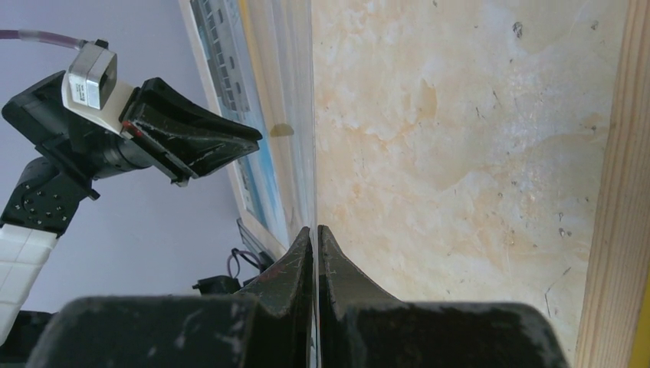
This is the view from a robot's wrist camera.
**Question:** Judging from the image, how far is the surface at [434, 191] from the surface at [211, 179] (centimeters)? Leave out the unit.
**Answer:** 73.9

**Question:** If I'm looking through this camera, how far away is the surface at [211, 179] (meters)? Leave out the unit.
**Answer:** 0.843

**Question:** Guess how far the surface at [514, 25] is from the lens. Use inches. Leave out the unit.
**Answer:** 5.0

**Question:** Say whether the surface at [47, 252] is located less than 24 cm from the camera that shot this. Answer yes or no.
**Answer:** No

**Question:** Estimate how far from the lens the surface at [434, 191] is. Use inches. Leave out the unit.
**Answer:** 7.6

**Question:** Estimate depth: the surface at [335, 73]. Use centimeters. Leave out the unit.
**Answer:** 24.9

